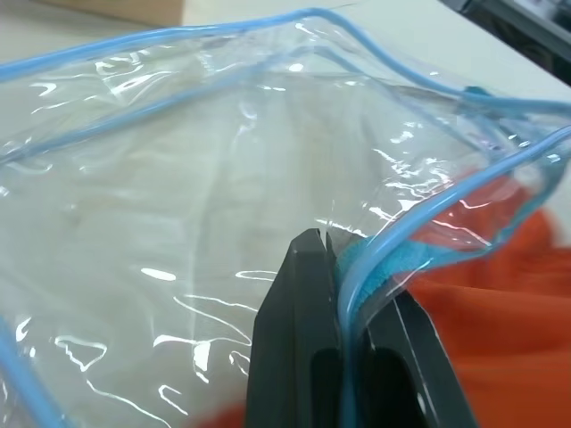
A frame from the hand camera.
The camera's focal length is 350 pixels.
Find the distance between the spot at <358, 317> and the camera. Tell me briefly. About 6.3 cm.
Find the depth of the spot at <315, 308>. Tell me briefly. Looks like 6.1 cm.
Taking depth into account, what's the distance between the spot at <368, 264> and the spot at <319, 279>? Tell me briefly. Best guess: 1.1 cm.
